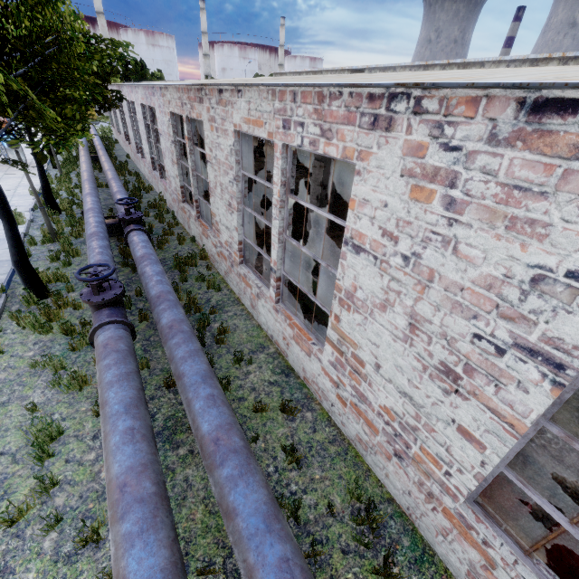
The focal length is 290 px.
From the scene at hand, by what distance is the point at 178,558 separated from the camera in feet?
9.05

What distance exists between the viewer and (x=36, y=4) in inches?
187

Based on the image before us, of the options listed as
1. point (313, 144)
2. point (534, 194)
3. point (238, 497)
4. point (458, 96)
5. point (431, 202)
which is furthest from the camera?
point (313, 144)

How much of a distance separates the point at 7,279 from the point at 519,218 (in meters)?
11.4

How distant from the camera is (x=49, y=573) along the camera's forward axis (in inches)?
135

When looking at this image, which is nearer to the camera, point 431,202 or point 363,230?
point 431,202

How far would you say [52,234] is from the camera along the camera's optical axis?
406 inches

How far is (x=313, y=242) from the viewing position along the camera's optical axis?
384 inches

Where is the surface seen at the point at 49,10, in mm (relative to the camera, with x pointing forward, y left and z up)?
(4672, 3876, 4504)

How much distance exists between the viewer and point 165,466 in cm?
447

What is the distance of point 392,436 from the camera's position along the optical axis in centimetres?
400

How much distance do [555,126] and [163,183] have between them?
50.0ft

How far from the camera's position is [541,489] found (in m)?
4.43

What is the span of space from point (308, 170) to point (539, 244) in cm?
2166

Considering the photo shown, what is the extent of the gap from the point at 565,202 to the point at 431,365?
1.89 m

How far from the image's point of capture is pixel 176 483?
169 inches

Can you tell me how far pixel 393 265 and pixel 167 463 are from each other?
4.45 meters

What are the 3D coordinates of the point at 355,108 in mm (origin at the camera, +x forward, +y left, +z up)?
(3182, -731, 1993)

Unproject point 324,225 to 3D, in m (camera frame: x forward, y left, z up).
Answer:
(9.55, -1.15, 2.10)

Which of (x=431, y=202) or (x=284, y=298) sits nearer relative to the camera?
(x=431, y=202)

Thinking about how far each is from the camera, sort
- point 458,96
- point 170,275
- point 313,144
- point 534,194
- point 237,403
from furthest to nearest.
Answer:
point 170,275, point 237,403, point 313,144, point 458,96, point 534,194

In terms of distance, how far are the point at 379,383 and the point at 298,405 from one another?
6.90ft

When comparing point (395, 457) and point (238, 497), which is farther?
point (395, 457)
